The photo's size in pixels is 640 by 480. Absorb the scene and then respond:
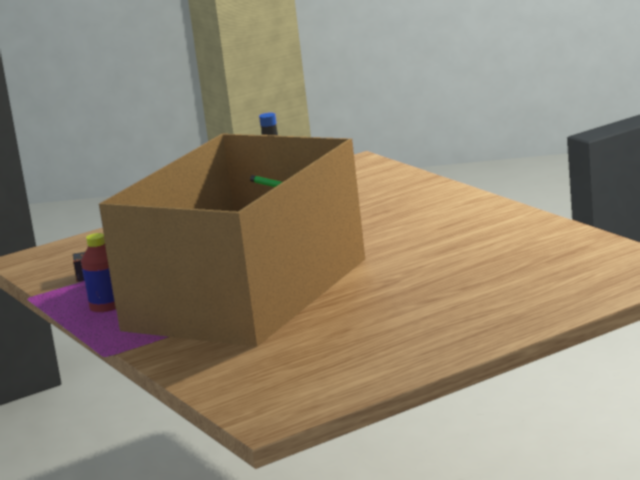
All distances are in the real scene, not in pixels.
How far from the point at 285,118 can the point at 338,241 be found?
258.7 centimetres

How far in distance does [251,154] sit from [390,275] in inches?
13.39

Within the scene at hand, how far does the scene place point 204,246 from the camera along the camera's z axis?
7.992ft

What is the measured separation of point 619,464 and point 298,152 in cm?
102.4

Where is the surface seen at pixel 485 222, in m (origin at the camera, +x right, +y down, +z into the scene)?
(0.300, -0.032, 2.876)

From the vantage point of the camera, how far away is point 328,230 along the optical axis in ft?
8.65

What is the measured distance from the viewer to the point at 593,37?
16.850 feet

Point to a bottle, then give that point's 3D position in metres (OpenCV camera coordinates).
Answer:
(97,275), at (-0.371, 0.059, 2.645)

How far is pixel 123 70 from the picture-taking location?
17.205 ft

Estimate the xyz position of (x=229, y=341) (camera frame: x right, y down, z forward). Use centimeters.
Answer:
(-14.1, 15.9, 247.9)

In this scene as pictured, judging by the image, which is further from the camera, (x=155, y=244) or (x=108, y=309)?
(x=108, y=309)

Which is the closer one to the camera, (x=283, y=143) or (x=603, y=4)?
(x=283, y=143)

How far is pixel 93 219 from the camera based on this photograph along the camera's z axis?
5.18 m

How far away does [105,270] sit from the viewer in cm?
264.5

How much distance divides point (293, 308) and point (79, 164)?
2939 mm

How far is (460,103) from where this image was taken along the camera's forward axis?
5.23 metres

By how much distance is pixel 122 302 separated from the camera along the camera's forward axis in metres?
2.56

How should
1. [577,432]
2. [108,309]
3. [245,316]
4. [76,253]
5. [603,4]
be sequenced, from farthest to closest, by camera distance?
1. [603,4]
2. [577,432]
3. [76,253]
4. [108,309]
5. [245,316]
